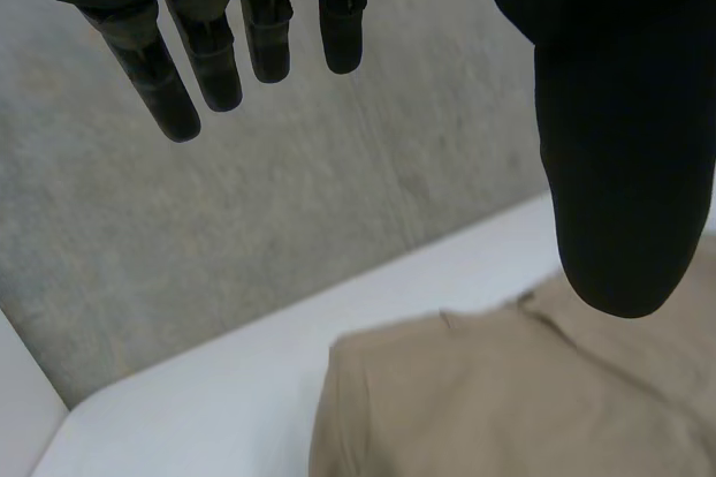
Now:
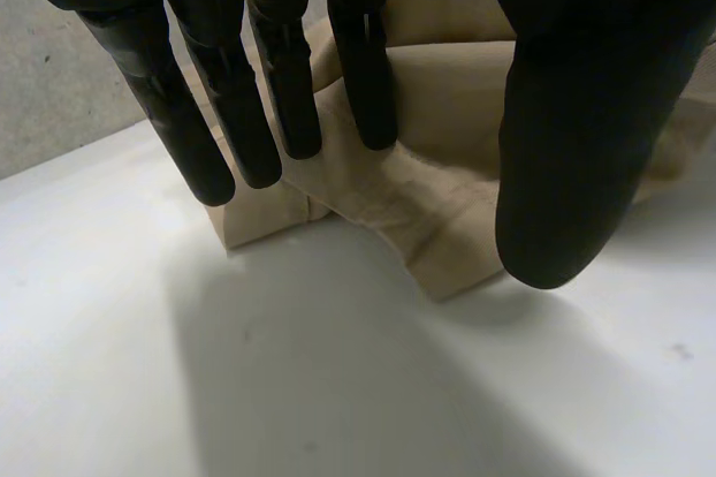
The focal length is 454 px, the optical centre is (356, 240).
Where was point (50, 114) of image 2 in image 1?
[266, 284]
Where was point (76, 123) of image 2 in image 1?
[283, 290]
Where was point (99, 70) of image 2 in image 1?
[304, 251]
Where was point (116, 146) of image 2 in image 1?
[316, 315]
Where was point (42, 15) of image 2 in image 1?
[272, 216]
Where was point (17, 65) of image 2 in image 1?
[251, 251]
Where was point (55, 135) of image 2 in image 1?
[267, 299]
